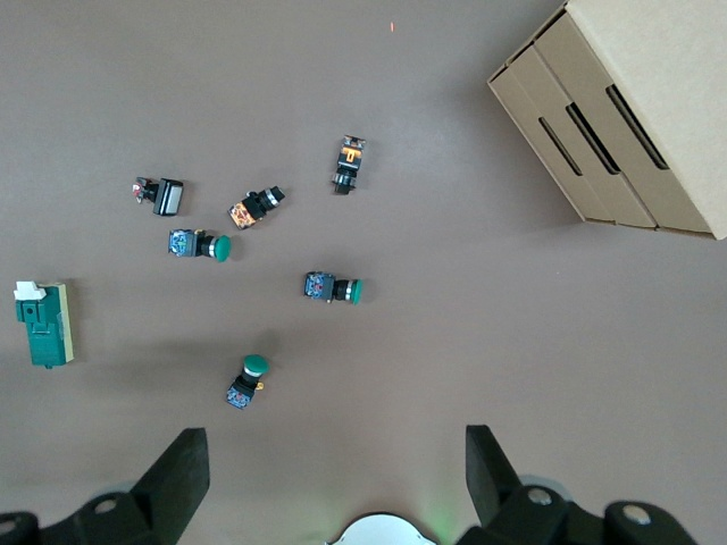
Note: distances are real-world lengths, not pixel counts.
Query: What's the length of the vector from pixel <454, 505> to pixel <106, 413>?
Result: 58.3 centimeters
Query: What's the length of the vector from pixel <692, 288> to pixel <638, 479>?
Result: 32.0 centimeters
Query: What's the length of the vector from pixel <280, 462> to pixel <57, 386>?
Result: 37.1 centimeters
